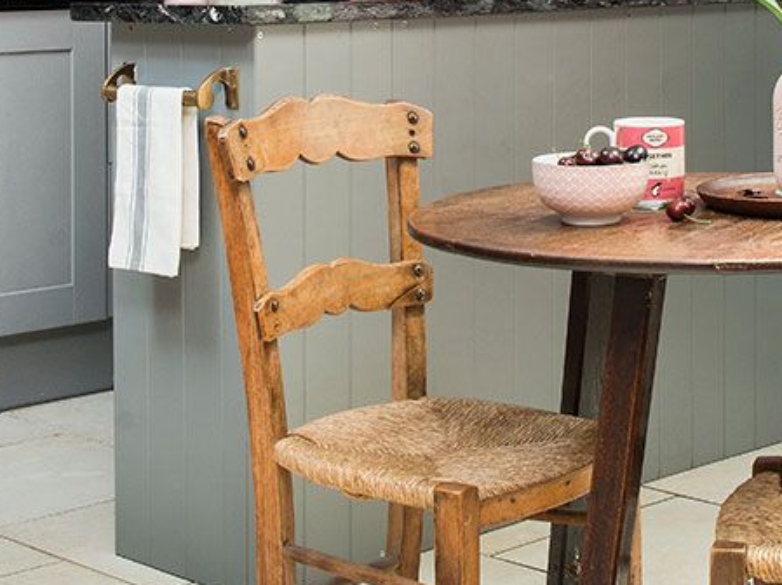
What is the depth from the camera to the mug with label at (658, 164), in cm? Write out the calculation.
Opposite edges: (648, 115), (648, 208)
True span parallel to the image plane ≈ 11.7 cm
Span in pixels = 208 - 115 = 93 px
Focal length ≈ 1910 px
Depth = focal length × true span / span in pixels = 1910 × 11.7 / 93 = 240.3 cm
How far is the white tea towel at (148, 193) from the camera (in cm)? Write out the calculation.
Opposite edges: (159, 86), (153, 277)
True span parallel to the image plane ≈ 30.8 cm
Span in pixels = √((159 - 153)² + (277 - 86)²) = 191 px
Depth = focal length × true span / span in pixels = 1910 × 30.8 / 191 = 308.0 cm
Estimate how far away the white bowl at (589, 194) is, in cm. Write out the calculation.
Opposite edges: (531, 178), (646, 187)
True span parallel to the image plane ≈ 13.4 cm
Span in pixels = √((646 - 531)² + (187 - 178)²) = 115 px
Depth = focal length × true span / span in pixels = 1910 × 13.4 / 115 = 222.6 cm
